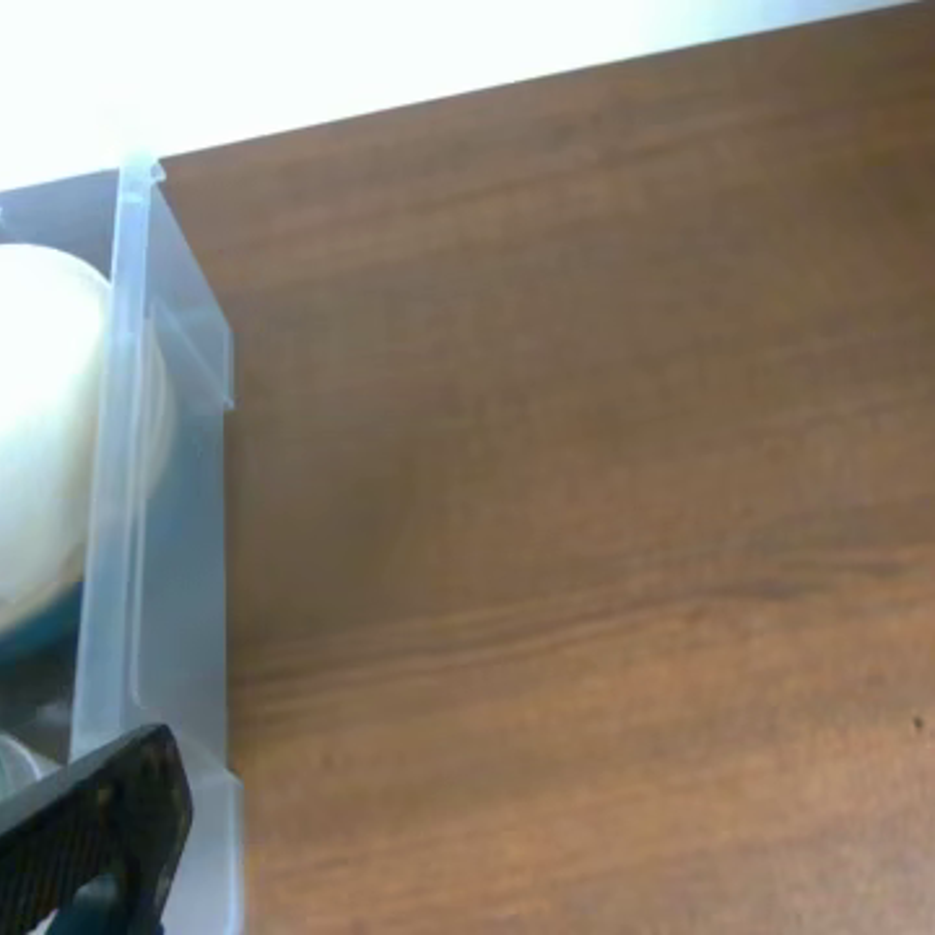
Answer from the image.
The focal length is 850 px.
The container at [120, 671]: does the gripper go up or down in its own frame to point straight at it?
Down.
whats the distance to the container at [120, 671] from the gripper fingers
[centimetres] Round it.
24 centimeters.
